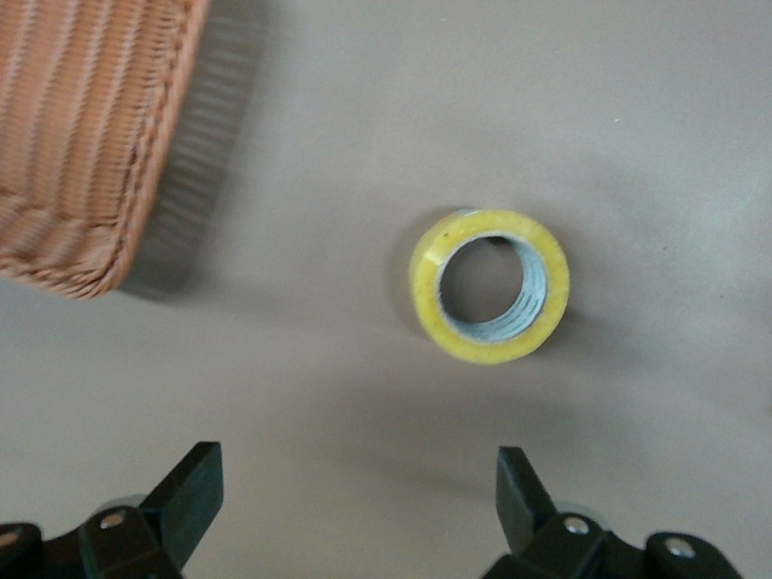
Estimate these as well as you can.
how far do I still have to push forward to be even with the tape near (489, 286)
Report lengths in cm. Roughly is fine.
about 22 cm
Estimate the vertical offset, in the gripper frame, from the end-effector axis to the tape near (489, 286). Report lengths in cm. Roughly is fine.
up by 5 cm
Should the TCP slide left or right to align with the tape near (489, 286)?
right
